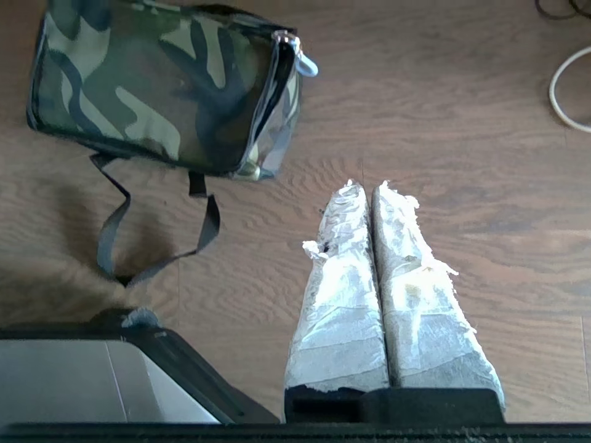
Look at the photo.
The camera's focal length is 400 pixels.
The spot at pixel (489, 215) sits 59 cm from the camera.
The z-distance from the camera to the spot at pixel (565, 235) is 57 cm.
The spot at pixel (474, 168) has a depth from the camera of 60 cm.
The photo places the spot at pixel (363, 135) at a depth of 64 cm.
